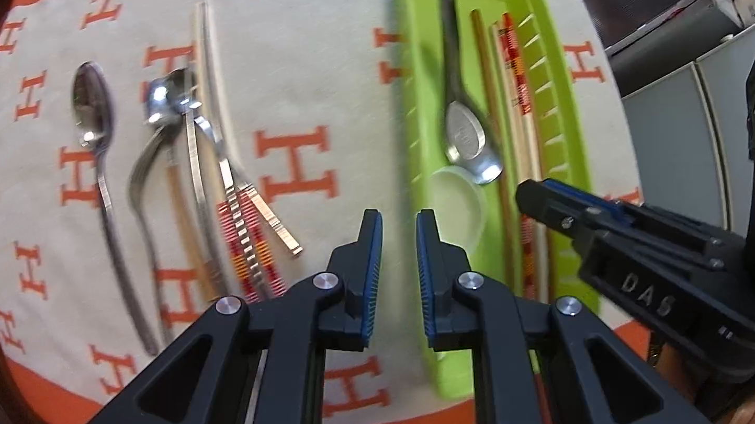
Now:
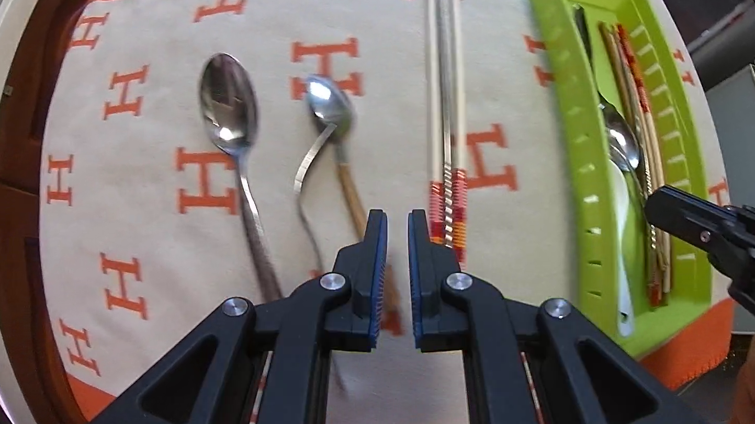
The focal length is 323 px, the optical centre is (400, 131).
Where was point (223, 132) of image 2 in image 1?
[87, 134]
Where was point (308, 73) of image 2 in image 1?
[154, 77]
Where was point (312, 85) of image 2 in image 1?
[154, 89]
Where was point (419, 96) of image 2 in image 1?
[245, 98]
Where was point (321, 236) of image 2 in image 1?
[155, 230]
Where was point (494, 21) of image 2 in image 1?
[342, 14]
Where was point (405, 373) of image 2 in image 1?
hidden
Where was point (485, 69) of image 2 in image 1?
[318, 67]
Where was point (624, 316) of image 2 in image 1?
hidden
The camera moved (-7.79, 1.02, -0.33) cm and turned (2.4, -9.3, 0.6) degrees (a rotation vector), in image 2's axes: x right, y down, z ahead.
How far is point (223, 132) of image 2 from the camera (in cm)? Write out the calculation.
Same point in image 1: (87, 134)
Lens distortion: too large to triangulate
Depth by eye ≈ 17.3 cm
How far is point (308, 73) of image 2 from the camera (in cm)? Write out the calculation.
Same point in image 1: (154, 77)
Lens distortion: too large to triangulate
Depth by eye ≈ 20.1 cm
